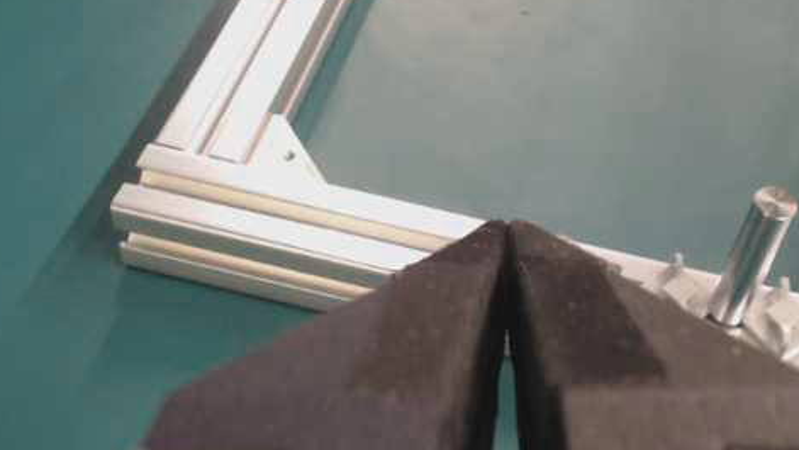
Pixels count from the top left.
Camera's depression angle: 49 deg
